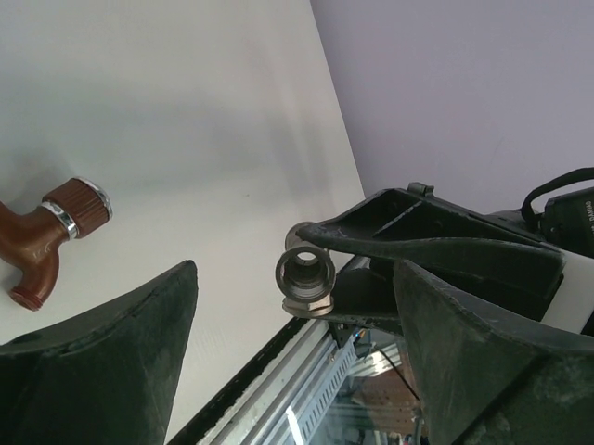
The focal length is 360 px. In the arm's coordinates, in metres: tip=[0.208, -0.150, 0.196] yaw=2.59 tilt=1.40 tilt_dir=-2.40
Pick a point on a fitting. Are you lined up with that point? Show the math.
Fitting: pixel (306, 271)
Where the gripper would land if it went straight down: (281, 270)
Gap right in the picture ≈ 0.014 m
Gap up in the picture ≈ 0.003 m
Picture right, in the arm's axes = (cos(yaw), sin(yaw)) = (cos(2.59), sin(2.59)) = (-0.852, 0.524)
Picture up, in the arm's axes = (-sin(yaw), cos(yaw)) = (-0.524, -0.852)
Move = gap right × picture right + gap up × picture up = 0.014 × (-0.852, 0.524) + 0.003 × (-0.524, -0.852) = (-0.013, 0.005) m
New position = tip + move = (0.208, -0.150) + (-0.013, 0.005) = (0.195, -0.145) m
Distance to move = √((-0.013)² + 0.005²) = 0.014 m
Lined up (within 0.02 m)? 0.014 < 0.02, so yes
